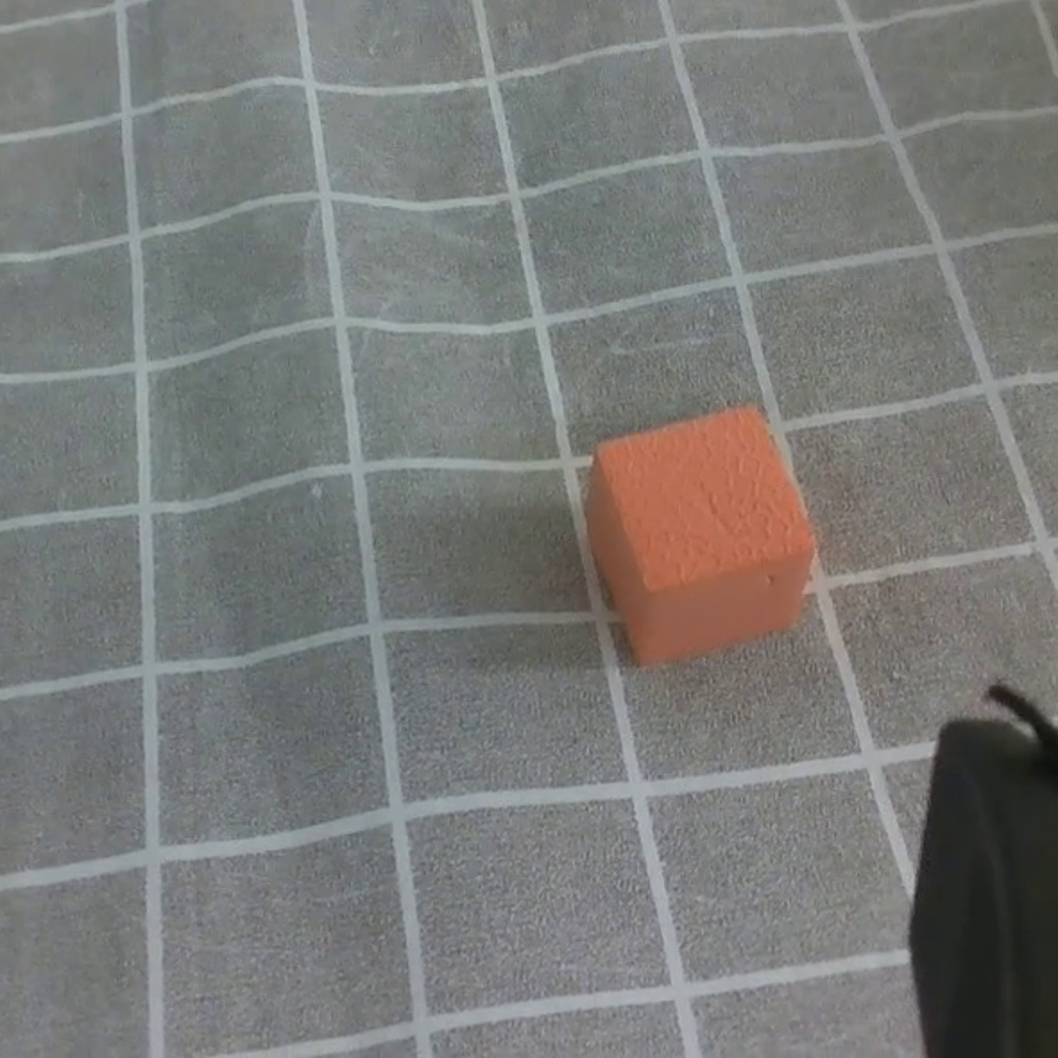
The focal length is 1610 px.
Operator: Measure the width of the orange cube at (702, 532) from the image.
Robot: roughly 1.7 inches
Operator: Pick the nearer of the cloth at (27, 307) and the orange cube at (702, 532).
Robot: the orange cube
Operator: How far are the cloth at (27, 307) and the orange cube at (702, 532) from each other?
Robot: roughly 6.9 inches
